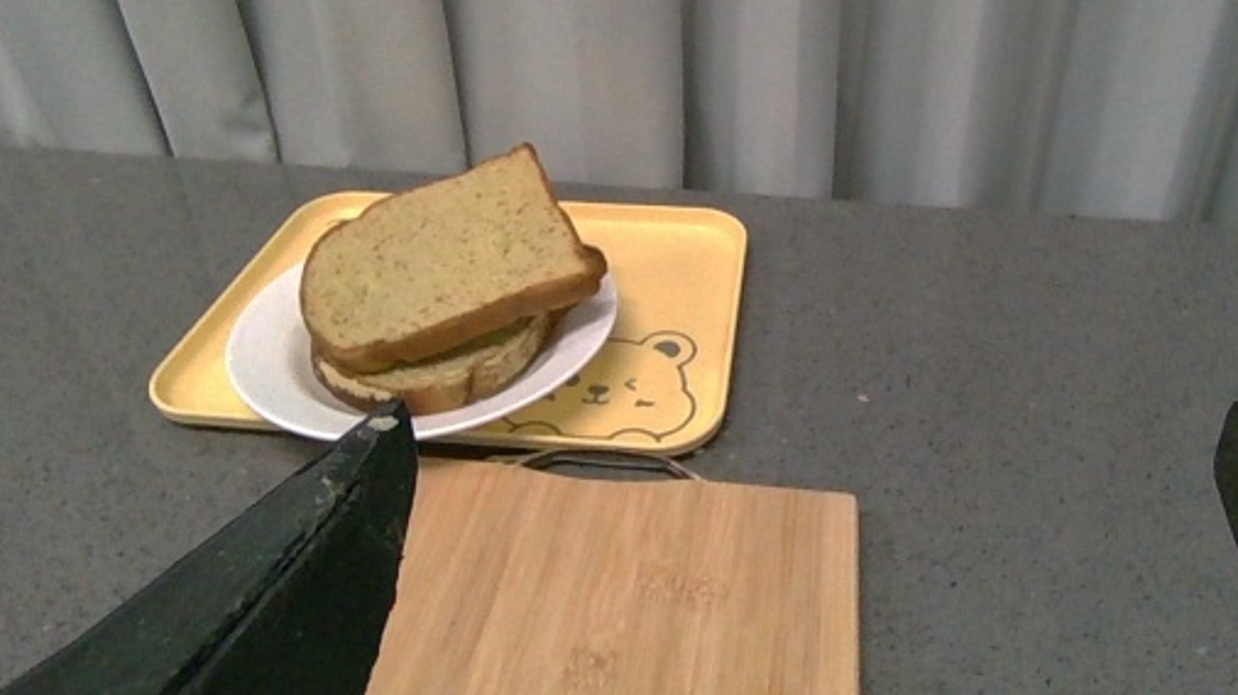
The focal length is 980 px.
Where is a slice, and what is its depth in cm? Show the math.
Position in the image: (466, 255)
Edge pixels: (304, 319), (567, 217)
Span in pixels = sqrt((567 - 304)^2 + (319 - 217)^2) = 282 px
Real span: about 13.8 cm
Depth = focal length * real span / span in pixels = 980 * 13.8 / 282 = 48.0 cm
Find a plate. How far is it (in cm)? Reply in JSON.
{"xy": [265, 356], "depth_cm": 51.3}
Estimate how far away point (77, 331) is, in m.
0.583
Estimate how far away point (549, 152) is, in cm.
72.3
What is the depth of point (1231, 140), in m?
0.700
